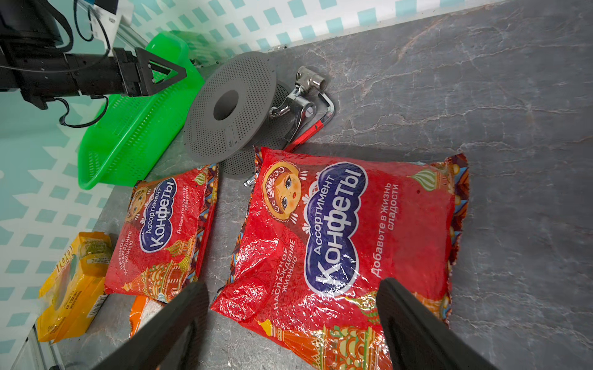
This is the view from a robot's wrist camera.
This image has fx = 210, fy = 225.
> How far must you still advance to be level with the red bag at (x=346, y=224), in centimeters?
9.2 cm
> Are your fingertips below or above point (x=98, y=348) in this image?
Above
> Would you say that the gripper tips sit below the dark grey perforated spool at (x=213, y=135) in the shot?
Yes
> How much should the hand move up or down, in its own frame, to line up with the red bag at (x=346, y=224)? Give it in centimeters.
Down 3.1 cm
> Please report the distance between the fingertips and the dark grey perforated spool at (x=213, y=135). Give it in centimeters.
29.5 cm
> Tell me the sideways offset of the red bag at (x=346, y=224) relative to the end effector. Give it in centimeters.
Right 4.9 cm
